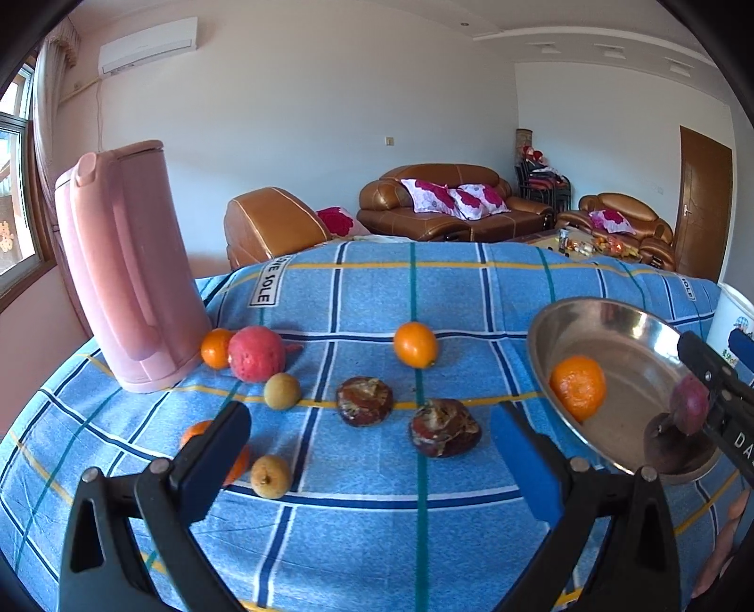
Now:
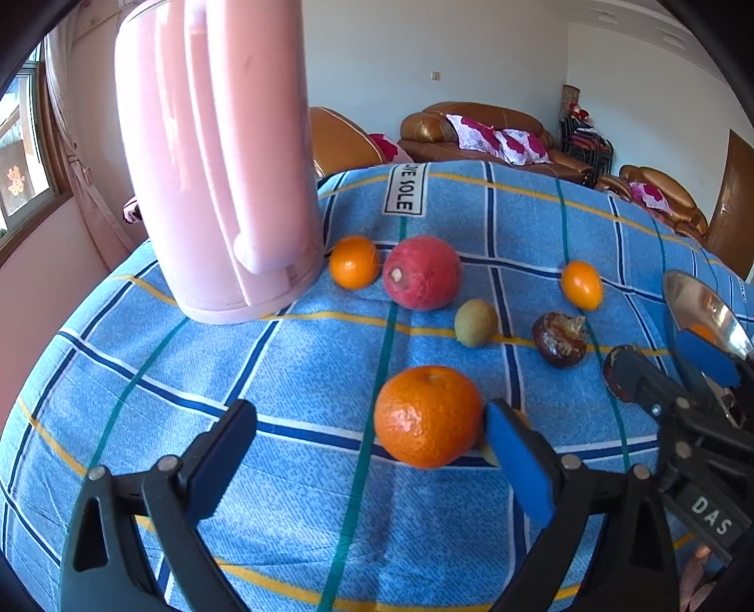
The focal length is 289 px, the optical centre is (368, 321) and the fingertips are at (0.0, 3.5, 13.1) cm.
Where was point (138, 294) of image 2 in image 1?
[92, 368]
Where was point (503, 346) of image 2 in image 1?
[309, 409]
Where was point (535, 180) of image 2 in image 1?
[388, 250]
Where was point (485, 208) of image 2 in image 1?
[331, 289]
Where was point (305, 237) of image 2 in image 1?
[147, 341]
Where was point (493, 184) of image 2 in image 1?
[341, 265]
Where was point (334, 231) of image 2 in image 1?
[221, 323]
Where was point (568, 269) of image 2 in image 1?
[400, 332]
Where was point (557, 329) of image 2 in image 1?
[347, 392]
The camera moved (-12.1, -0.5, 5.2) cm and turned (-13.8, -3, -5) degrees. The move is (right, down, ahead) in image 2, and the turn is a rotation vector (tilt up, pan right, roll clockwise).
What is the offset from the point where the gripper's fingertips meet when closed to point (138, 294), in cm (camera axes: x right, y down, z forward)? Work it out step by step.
In image 1: (92, 368)
Lens distortion: too large to triangulate
Depth ≈ 18.8 cm
Right of the camera ≈ -19.6 cm
Down from the camera ≈ -2.3 cm
Offset = (right, down, depth) − fingertips = (-19.6, -2.3, 18.8) − (0.0, 3.5, 13.1) = (-19.6, -5.8, 5.7) cm
Between the fingers? no
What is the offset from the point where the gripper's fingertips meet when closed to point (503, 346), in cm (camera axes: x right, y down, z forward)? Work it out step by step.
In image 1: (309, 409)
Lens distortion: too large to triangulate
Depth ≈ 16.6 cm
Right of the camera ≈ 8.4 cm
Down from the camera ≈ 1.6 cm
Offset = (right, down, depth) − fingertips = (8.4, 1.6, 16.6) − (0.0, 3.5, 13.1) = (8.4, -1.9, 3.5) cm
Between the fingers? no
